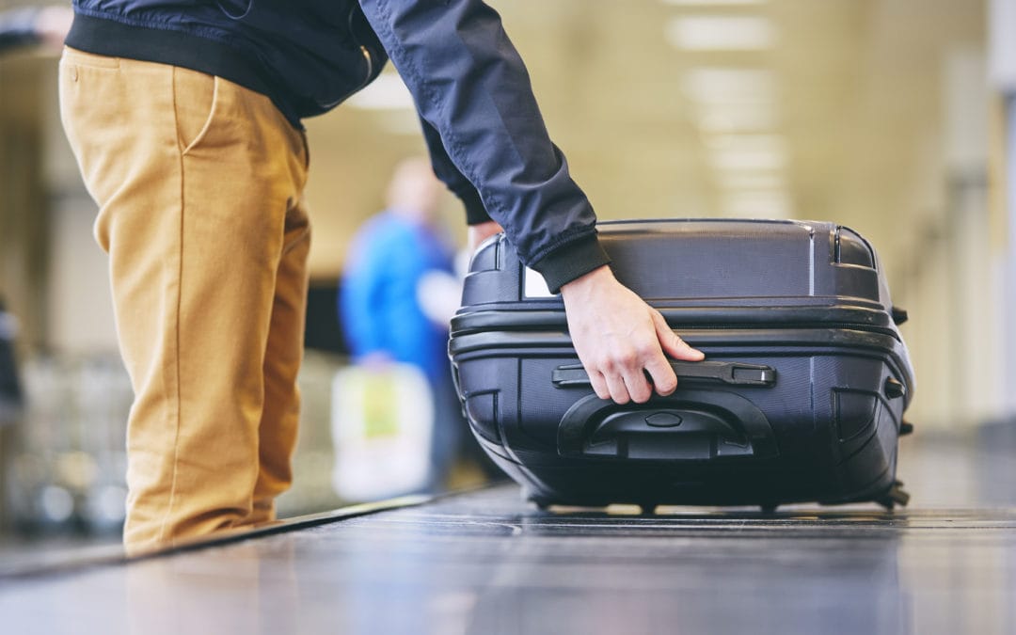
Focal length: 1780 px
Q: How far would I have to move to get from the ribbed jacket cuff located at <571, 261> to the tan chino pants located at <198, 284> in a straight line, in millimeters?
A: 457 millimeters
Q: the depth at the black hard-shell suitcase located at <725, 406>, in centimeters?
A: 212.2 centimeters
